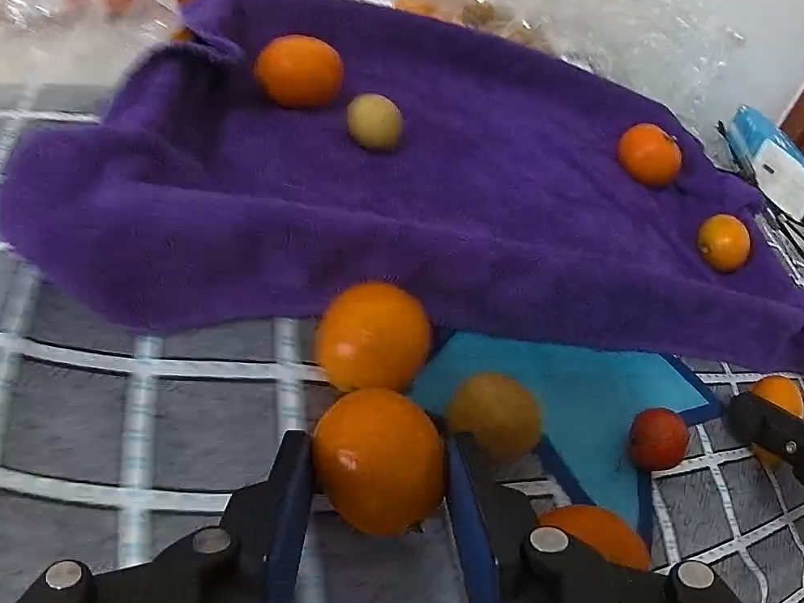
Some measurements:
the orange fruit at (x=378, y=453) measured width - 3.0 centimeters.
the orange fruit at (x=378, y=453) depth (from camera) - 10.6 centimeters.
the yellowish fruit at (x=374, y=121) vs the purple towel at (x=207, y=204) nearer - The purple towel.
Euclidean distance the purple towel at (x=207, y=204) to the yellowish fruit at (x=374, y=121) - 10.6 centimeters.
